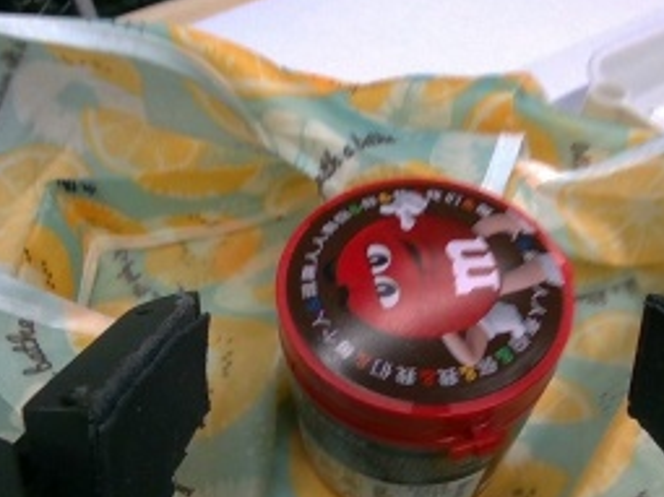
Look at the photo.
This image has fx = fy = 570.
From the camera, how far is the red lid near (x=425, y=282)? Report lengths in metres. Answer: Its depth is about 0.119 m.
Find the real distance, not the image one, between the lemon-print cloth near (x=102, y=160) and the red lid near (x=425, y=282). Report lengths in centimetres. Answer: approx 13.7 cm
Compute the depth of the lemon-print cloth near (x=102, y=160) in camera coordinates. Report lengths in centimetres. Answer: Looks like 19.5 cm.
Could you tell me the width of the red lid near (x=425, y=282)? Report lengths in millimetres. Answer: I'd estimate 60 mm.
